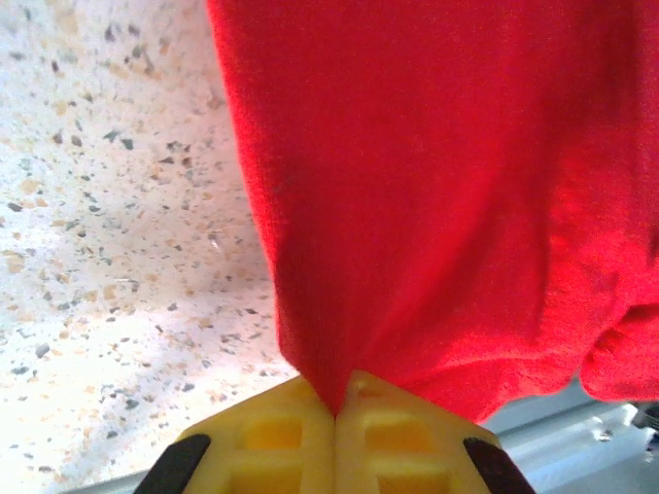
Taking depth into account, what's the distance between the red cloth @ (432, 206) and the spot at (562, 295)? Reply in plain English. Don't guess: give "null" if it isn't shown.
Measured in 3D, the distance from the red cloth @ (432, 206) to the spot at (562, 295) is 0.072 metres.
